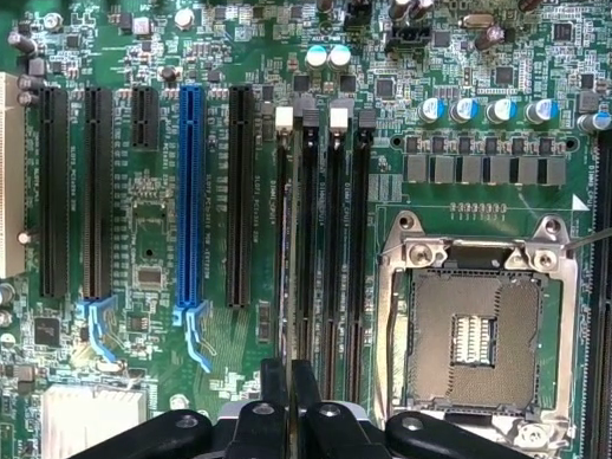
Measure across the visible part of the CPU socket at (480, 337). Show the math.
Physical span ~ 7.9 cm
Edges: (374, 334), (574, 340)
Span in pixels = sqrt((574 - 374)**2 + (340 - 334)**2) = 200 px
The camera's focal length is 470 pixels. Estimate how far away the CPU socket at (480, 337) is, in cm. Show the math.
Depth = focal length * physical span / span in pixels = 470 * 7.9 / 200 = 18.6 cm
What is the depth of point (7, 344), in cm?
21.2
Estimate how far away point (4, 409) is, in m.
0.213
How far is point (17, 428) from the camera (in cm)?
21.3
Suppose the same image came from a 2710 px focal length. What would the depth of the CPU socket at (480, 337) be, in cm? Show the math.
Depth = focal length * physical span / span in pixels = 2710 * 7.9 / 200 = 107.0 cm
